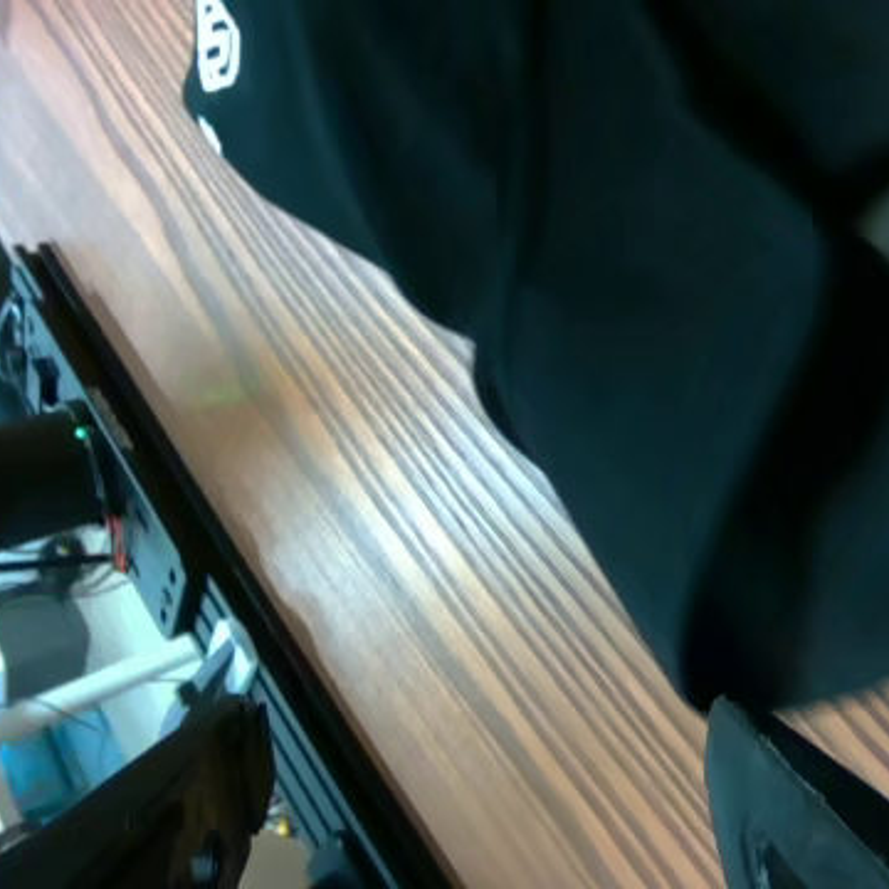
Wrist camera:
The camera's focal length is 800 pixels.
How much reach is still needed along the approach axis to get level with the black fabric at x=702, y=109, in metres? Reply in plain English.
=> In the gripper's forward direction, the gap from the tips to the black fabric at x=702, y=109 measures 0.097 metres.
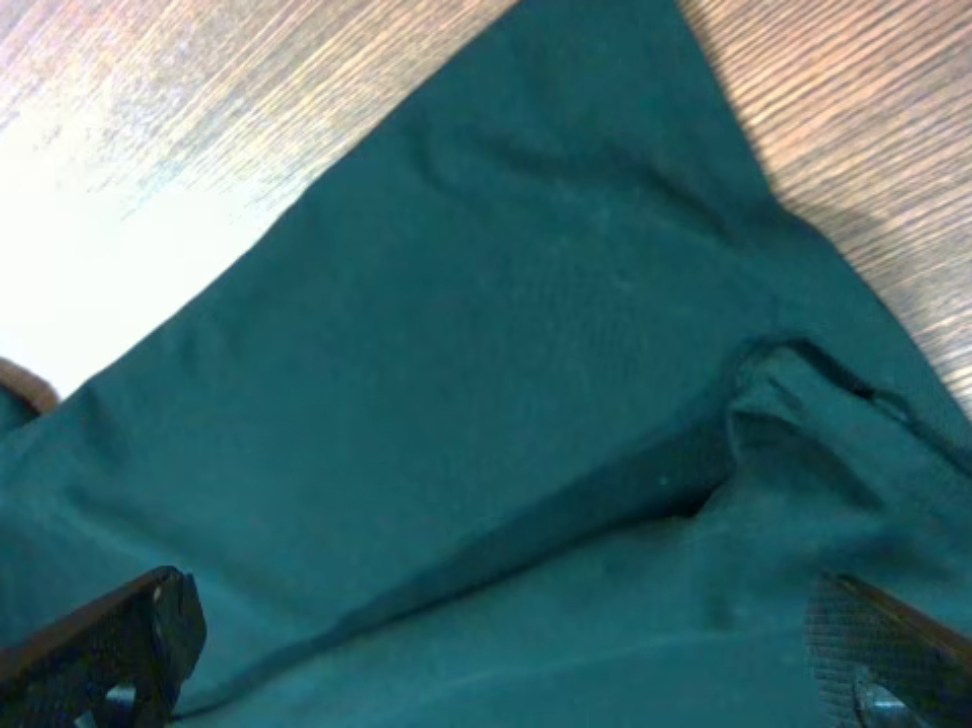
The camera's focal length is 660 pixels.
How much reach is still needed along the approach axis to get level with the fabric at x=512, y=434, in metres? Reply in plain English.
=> In the gripper's forward direction, the gap from the tips to the fabric at x=512, y=434 measures 0.151 metres.
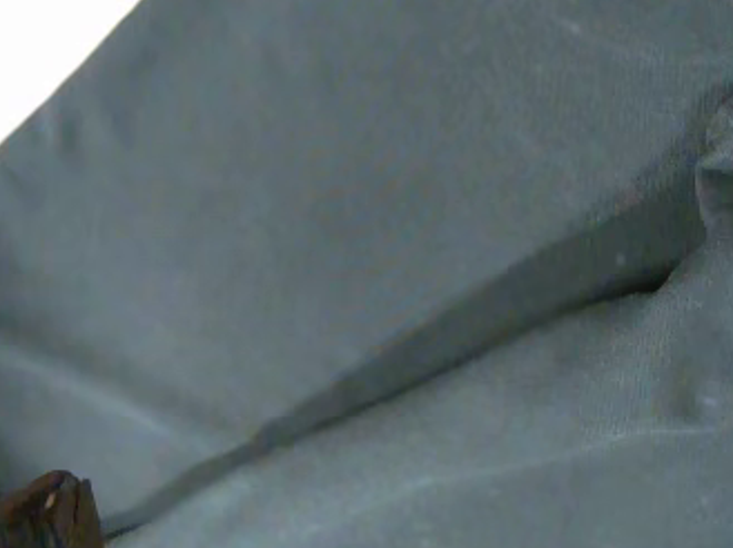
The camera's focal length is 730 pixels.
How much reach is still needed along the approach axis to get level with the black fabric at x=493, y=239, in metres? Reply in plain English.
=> In the gripper's forward direction, the gap from the tips to the black fabric at x=493, y=239 measures 0.146 metres.
